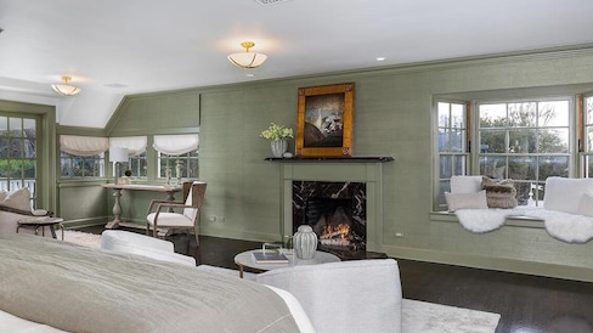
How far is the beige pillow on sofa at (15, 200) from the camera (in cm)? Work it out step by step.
Edges: (3, 201), (31, 201)
Real span ≈ 33.9 cm
Span in the image = 31 − 3 = 28 px
Focal length ≈ 500 px
Distance = focal length × real span ÷ span in the image = 500 × 33.9 ÷ 28 = 605.4 cm
